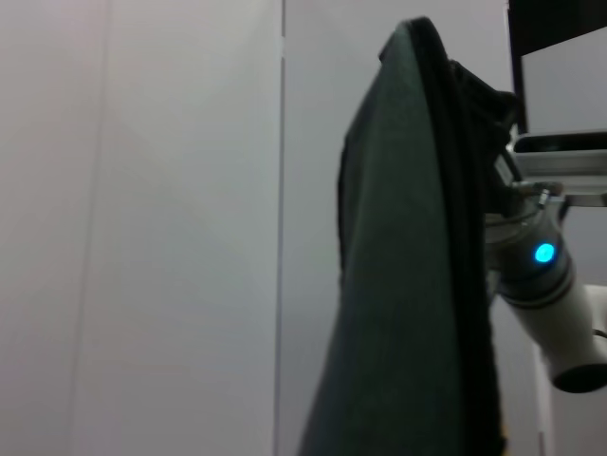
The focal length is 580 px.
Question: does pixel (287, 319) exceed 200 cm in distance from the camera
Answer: Nope

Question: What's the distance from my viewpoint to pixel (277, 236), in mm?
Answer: ~959 mm

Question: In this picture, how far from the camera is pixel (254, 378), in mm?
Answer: ~856 mm

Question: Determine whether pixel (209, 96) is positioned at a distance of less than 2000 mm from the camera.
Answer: Yep

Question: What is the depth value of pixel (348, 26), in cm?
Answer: ~103 cm

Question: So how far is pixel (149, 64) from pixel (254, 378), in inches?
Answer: ~18 in

